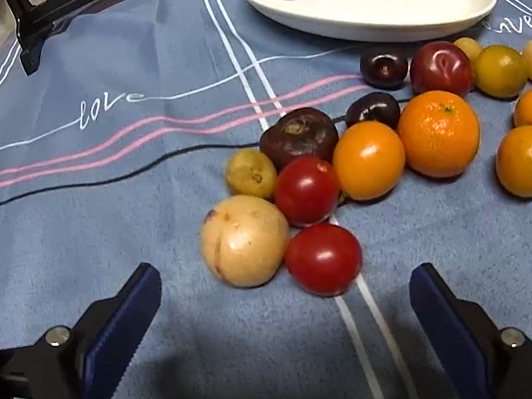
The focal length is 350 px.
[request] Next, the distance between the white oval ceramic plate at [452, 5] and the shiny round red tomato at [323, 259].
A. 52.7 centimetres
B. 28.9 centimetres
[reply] B
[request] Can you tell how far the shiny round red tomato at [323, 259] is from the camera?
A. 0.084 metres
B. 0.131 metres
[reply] B
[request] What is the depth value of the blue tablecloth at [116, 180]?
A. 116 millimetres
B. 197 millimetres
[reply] B
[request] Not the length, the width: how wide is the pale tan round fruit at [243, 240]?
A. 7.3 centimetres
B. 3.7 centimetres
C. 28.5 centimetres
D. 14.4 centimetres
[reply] B
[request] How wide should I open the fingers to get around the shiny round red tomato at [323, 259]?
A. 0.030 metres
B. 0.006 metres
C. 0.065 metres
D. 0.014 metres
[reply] A
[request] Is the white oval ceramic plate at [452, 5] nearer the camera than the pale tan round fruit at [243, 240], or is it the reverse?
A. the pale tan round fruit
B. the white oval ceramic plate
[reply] A
